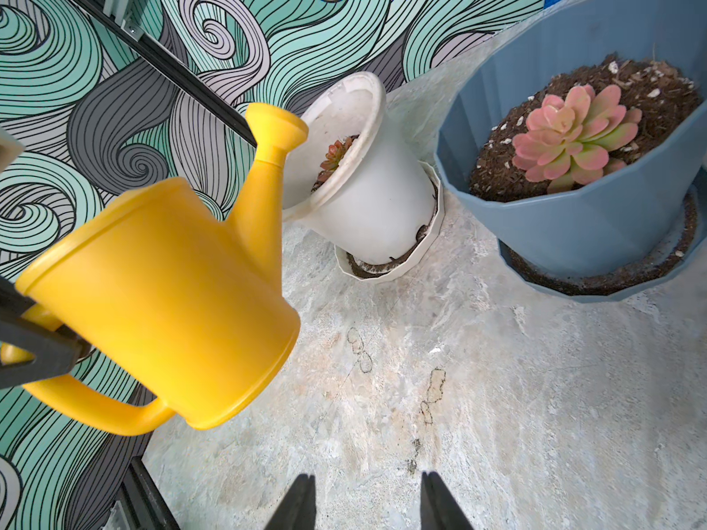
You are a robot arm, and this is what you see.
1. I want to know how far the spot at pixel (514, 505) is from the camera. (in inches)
8.1 inches
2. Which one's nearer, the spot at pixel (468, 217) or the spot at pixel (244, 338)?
The spot at pixel (244, 338)
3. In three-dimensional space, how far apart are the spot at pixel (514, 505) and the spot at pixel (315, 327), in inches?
10.3 inches
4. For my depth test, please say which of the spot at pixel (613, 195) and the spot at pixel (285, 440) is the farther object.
The spot at pixel (285, 440)
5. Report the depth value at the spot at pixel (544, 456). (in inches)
8.0 inches
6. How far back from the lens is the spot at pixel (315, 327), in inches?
15.6 inches
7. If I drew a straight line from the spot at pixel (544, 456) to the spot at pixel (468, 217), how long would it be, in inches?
7.6 inches
